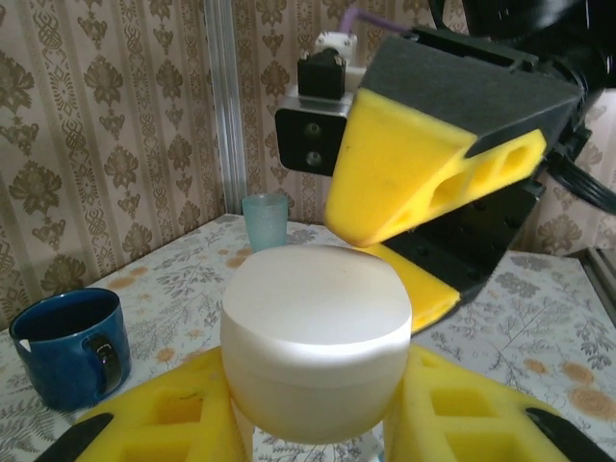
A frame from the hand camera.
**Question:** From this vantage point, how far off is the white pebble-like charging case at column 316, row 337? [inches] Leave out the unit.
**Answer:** 2.4

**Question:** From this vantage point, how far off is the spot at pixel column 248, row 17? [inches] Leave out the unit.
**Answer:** 30.0

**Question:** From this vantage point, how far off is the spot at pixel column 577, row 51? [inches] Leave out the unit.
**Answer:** 7.1

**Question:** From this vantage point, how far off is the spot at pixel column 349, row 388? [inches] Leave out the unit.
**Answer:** 2.5

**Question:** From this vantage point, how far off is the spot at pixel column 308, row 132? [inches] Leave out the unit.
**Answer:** 7.5

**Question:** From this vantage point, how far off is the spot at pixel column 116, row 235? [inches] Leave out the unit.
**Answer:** 24.8

